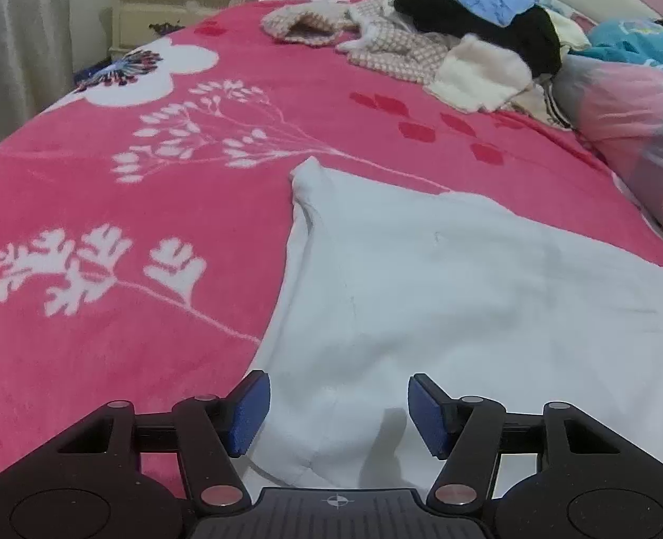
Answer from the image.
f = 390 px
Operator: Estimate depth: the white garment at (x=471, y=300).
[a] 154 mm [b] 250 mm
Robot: [b] 250 mm
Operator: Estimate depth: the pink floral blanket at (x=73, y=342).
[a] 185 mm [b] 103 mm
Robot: [a] 185 mm
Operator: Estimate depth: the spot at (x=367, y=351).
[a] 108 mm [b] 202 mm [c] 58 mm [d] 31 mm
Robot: [b] 202 mm
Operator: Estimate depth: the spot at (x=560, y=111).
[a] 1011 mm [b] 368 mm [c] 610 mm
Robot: [c] 610 mm
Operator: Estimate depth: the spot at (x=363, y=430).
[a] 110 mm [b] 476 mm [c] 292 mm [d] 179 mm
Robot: [d] 179 mm
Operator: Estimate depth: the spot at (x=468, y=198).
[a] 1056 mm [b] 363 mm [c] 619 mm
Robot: [b] 363 mm
